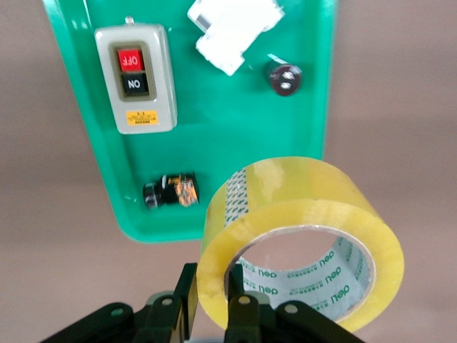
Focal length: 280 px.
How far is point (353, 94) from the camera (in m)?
0.325
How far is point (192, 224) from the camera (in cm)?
38.5
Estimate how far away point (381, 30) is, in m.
0.293
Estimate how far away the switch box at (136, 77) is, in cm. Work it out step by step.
True span ~ 9.8 cm
Edge pixels: (129, 24), (145, 132)
Span in pixels = sqrt((145 - 129)**2 + (132 - 24)**2) = 109 px
Depth = focal length * true span / span in pixels = 280 * 9.8 / 109 = 25.2 cm
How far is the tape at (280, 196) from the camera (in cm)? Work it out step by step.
True span ~ 9.5 cm
Edge pixels: (202, 240), (400, 246)
Span in pixels = sqrt((400 - 202)**2 + (246 - 240)**2) = 198 px
Depth = focal length * true span / span in pixels = 280 * 9.5 / 198 = 13.4 cm
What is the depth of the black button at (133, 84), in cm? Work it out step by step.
True span ~ 2.2 cm
Edge pixels: (123, 85), (146, 83)
Span in pixels = sqrt((146 - 123)**2 + (85 - 83)**2) = 23 px
Depth = focal length * true span / span in pixels = 280 * 2.2 / 23 = 26.8 cm
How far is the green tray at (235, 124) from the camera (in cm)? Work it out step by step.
True span ~ 26.2 cm
Edge pixels: (84, 121), (325, 121)
Span in pixels = 325 - 84 = 241 px
Depth = focal length * true span / span in pixels = 280 * 26.2 / 241 = 30.4 cm
